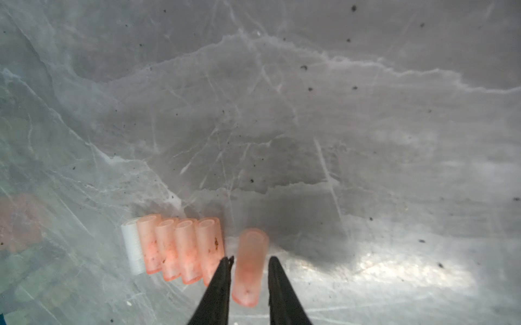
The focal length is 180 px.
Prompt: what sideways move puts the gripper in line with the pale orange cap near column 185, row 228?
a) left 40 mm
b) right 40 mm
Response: a

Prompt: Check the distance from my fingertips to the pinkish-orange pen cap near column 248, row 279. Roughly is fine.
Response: 15 mm

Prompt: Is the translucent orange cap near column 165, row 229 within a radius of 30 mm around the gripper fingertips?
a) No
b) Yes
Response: a

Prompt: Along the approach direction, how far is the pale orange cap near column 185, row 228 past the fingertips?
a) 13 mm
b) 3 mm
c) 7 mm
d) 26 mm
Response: d

